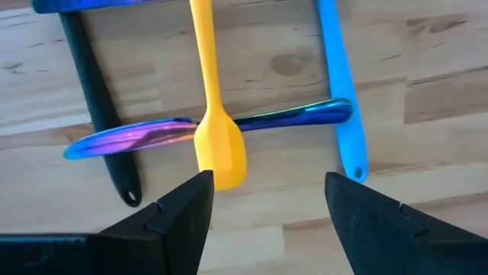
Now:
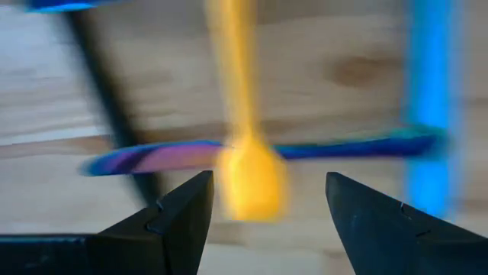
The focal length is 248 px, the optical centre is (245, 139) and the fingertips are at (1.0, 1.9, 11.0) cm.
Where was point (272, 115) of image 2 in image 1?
[229, 98]
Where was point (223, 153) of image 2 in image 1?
[193, 127]
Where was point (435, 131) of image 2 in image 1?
[348, 104]
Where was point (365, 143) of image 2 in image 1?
[301, 114]
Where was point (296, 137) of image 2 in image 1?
[249, 114]
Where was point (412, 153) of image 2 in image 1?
[336, 122]
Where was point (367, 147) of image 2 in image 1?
[303, 118]
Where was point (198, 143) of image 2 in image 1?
[172, 120]
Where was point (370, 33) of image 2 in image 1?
[296, 38]
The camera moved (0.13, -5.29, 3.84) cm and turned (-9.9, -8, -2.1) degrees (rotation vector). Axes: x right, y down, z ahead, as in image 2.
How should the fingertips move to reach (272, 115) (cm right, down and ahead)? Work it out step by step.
Match in image 1: (229, 98)
Lens distortion: small
With the camera's turn undone = (229, 98) rotated by (9.9, 8, 2.1) degrees = (266, 52)
Parallax in y = 52 − 115 = -63 px
Pixels from centre = 52 − 139 = -87 px
Depth = (focal length × move down − pixels from centre × move ahead) ÷ parallax = (248 × (-5.29) − (-87) × 3.84) ÷ (-63) = (-1311.92 − (-334.08)) ÷ (-63) = -977.84 ÷ (-63) = 15.5 cm
Right of the camera = (x − centre x) × depth ÷ focal length = (272 − 245) × 15.5 ÷ 248 = 1.7 cm
Down from the camera = (y − centre y) × depth ÷ focal length = (115 − 139) × 15.5 ÷ 248 = -1.5 cm
From the fingertips = (right, down, depth) − fingertips = (1.7, -1.5, 15.5) − (1.0, 1.9, 11.0) = (0.7, -3.4, 4.5) cm
Would closing now pinch that exact spot? no
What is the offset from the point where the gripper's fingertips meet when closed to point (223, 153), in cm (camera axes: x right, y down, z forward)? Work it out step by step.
Match in image 1: (193, 127)
Lens distortion: small
With the camera's turn undone = (193, 127) rotated by (9.9, 8, 2.1) degrees = (229, 83)
Parallax in y = 83 − 153 = -70 px
Pixels from centre = 83 − 139 = -56 px
Depth = (focal length × move down − pixels from centre × move ahead) ÷ parallax = (248 × (-5.29) − (-56) × 3.84) ÷ (-70) = (-1311.92 − (-215.04)) ÷ (-70) = -1096.88 ÷ (-70) = 15.7 cm
Right of the camera = (x − centre x) × depth ÷ focal length = (223 − 245) × 15.7 ÷ 248 = -1.4 cm
Down from the camera = (y − centre y) × depth ÷ focal length = (153 − 139) × 15.7 ÷ 248 = 0.9 cm
From the fingertips = (right, down, depth) − fingertips = (-1.4, 0.9, 15.7) − (1.0, 1.9, 11.0) = (-2.4, -1.0, 4.7) cm
Would closing now pinch that exact spot? no
